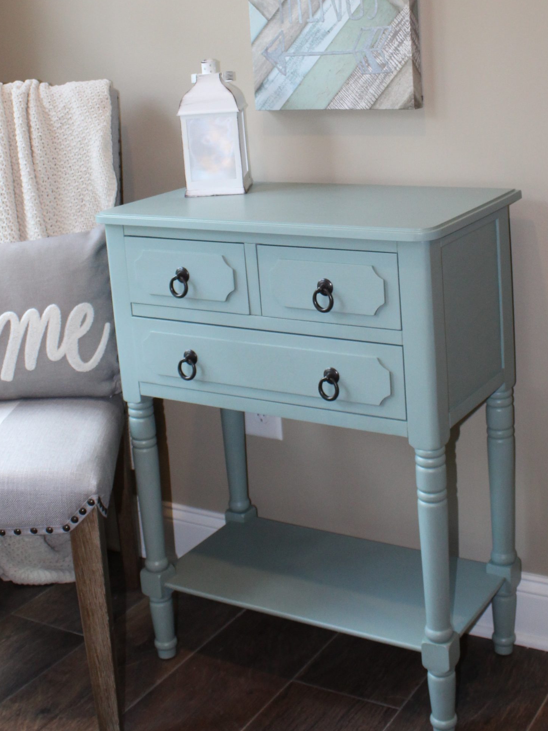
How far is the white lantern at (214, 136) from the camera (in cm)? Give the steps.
Edge pixels: (208, 59), (217, 194)
Real size ≈ 24.8 cm
Size in the image = √((217 - 208)² + (194 - 59)²) = 135 px
Focal length ≈ 950 px
Distance = focal length · real size / size in the image = 950 · 24.8 / 135 = 174.5 cm
